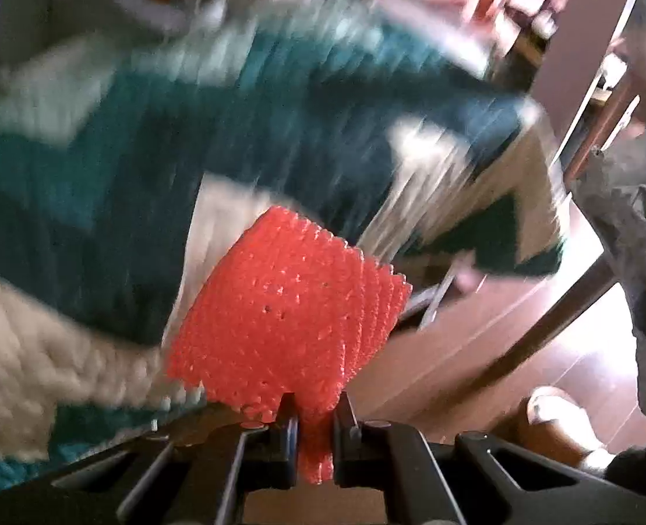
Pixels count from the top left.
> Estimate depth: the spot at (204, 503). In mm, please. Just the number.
61
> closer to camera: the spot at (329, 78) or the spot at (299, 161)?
spot at (299, 161)
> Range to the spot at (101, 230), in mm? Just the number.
256
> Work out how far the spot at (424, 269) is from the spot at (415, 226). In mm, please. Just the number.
227
